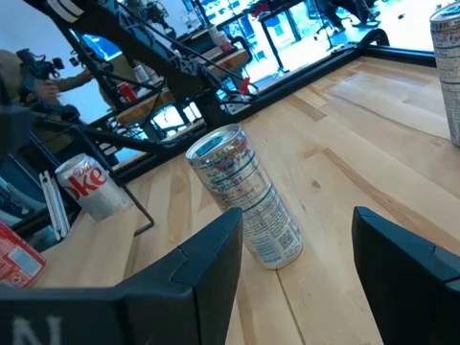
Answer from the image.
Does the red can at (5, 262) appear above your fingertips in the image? No.
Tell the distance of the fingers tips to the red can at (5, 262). 16.7 in.
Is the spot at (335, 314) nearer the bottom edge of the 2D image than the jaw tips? Yes.
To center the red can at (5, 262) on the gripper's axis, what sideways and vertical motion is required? 13.0 in left and 6.7 in down.
